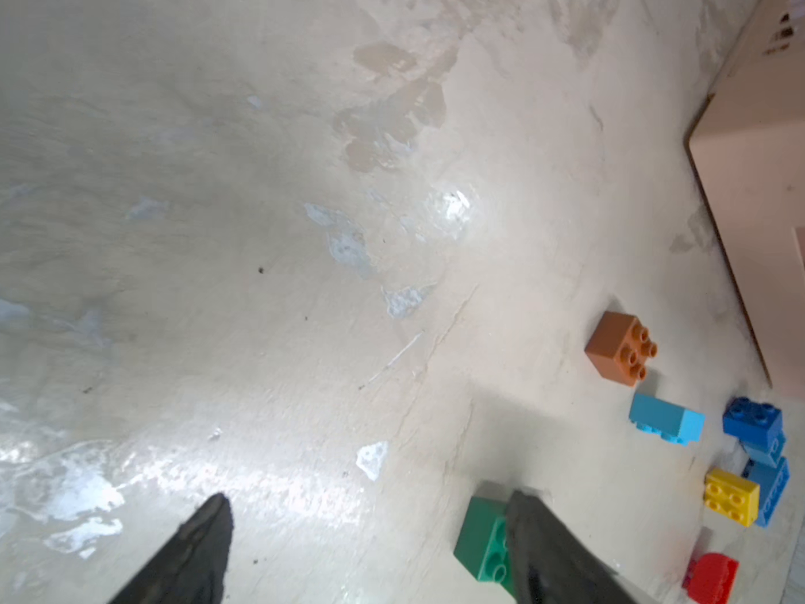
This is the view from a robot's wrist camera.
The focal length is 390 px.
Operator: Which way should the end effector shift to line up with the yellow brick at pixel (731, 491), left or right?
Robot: Right
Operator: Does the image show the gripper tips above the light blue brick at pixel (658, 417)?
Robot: No
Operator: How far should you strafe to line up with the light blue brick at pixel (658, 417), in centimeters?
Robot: Right 19.1 cm
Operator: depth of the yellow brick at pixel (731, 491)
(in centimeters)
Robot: 33.8 cm
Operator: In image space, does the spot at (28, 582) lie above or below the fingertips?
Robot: Below
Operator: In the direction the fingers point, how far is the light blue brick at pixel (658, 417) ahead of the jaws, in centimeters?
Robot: 13.6 cm
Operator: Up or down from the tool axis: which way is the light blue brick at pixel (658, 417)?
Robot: Down
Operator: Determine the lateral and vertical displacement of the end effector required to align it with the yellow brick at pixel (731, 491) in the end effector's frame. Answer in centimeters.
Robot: Right 31.0 cm, then down 20.8 cm
